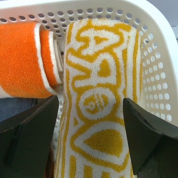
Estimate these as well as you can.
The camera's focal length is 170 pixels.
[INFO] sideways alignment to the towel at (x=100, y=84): 10 millimeters right
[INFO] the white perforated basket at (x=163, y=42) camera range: 166 millimeters
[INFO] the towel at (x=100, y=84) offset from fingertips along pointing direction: 13 millimeters
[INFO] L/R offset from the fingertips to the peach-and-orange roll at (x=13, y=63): 81 millimeters left
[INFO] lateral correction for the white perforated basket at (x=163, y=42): 73 millimeters right
